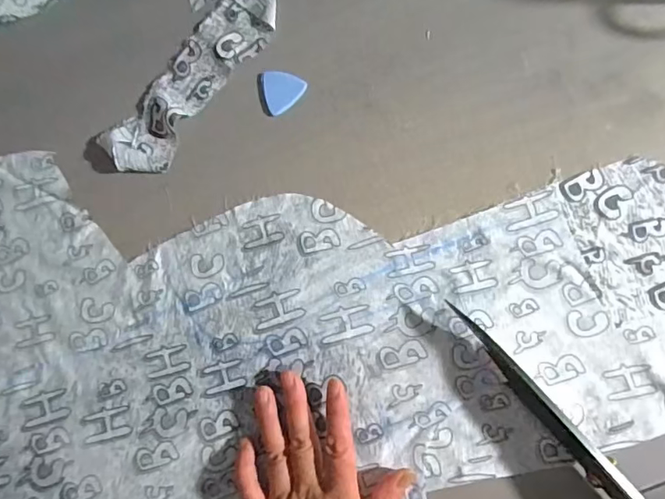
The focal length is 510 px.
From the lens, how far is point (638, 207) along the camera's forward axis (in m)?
0.381

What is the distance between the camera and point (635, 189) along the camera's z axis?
38.3 cm

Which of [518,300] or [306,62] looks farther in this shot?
[306,62]

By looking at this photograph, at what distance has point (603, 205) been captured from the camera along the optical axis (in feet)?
1.263

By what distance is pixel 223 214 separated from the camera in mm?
422

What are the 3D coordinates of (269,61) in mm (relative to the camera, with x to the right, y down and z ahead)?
(-54, -159, 434)

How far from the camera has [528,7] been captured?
1.336 ft

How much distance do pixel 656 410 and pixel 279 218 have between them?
1.036 ft

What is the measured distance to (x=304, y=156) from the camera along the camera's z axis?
0.422m

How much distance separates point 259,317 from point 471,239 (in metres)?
0.178

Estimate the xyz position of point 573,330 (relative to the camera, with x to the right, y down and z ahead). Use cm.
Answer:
(18.0, 6.1, 37.7)

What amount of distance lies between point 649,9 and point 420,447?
0.388 metres

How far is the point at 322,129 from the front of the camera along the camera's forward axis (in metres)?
0.424

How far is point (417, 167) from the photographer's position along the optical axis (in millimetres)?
405

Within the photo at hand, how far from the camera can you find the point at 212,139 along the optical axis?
429mm

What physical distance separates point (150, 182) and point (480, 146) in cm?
27.2

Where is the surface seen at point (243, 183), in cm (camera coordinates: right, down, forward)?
(-7.4, -5.5, 42.3)

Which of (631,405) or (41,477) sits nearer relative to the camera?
(631,405)

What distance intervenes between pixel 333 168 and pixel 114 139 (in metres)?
0.189

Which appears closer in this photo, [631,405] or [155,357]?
[631,405]

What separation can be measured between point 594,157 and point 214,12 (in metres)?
0.341
